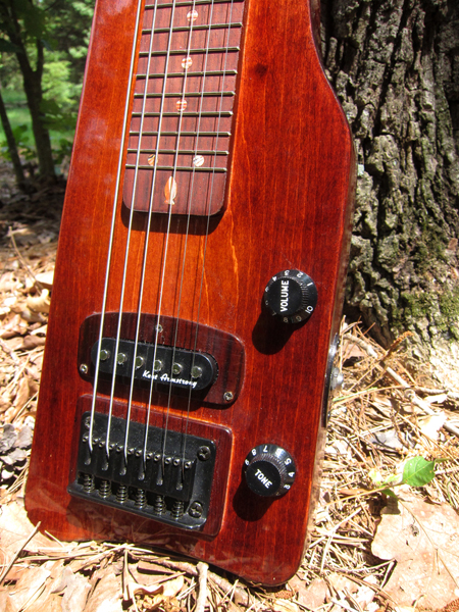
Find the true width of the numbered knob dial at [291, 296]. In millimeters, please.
Roughly 26 mm.
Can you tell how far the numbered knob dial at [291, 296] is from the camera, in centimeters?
30.7 cm or so.
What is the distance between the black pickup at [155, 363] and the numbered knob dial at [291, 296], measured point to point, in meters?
About 0.078 m.
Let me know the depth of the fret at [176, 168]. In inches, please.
13.2 in or so.
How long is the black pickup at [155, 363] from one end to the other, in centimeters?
Best guess, 6.6 cm.
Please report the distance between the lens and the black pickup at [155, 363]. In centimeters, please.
32.8 cm or so.
